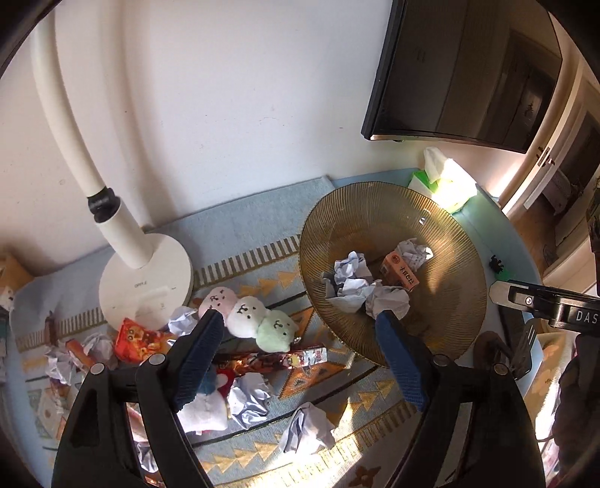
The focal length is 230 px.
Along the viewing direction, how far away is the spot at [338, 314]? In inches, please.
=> 10.2 in
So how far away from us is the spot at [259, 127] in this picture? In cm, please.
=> 27.6 cm
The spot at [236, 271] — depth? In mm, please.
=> 299 mm
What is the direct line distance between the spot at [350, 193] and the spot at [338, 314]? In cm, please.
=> 16.6 cm
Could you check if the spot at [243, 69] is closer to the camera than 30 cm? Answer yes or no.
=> yes
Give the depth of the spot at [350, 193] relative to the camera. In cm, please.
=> 31.2 cm
